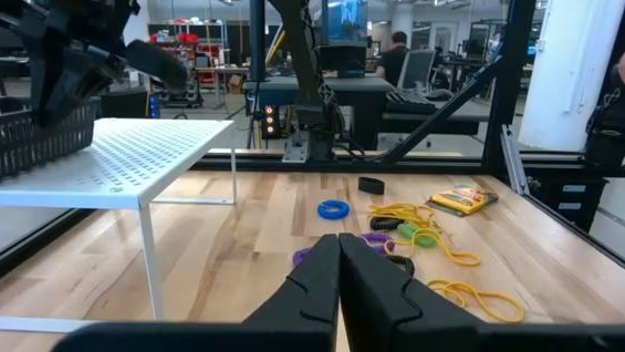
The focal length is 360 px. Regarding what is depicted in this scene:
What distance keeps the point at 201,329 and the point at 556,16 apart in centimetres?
357.0

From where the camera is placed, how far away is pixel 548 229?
521 millimetres

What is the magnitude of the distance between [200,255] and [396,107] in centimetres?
82.7

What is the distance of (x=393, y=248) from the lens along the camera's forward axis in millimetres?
460

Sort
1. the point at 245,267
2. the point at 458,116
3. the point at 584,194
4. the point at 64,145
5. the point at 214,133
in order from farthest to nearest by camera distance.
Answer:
the point at 458,116
the point at 584,194
the point at 214,133
the point at 245,267
the point at 64,145

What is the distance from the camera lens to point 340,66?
50.28 inches

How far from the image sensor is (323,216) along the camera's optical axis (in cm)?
55.2

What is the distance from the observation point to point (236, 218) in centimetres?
54.6

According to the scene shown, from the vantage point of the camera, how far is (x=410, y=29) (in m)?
3.467

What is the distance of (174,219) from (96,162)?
209mm

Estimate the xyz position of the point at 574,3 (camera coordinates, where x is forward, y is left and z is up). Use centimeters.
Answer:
(268.3, -193.4, 126.9)

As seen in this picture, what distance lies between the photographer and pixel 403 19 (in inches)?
135.57

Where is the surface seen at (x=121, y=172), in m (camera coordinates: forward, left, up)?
(0.318, 0.172, 0.003)

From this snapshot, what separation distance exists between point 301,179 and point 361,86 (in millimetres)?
464

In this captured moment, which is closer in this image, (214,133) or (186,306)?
(186,306)

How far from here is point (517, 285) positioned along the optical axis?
0.395m

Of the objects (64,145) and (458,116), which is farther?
(458,116)

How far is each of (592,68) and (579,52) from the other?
16.6 cm

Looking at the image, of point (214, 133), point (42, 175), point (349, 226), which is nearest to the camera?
point (42, 175)

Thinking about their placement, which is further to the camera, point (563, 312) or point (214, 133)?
point (214, 133)

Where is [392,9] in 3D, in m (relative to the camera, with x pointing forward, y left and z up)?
(3.424, -0.752, 1.574)

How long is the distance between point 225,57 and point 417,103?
3.103 metres

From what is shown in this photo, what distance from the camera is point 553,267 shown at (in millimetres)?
430
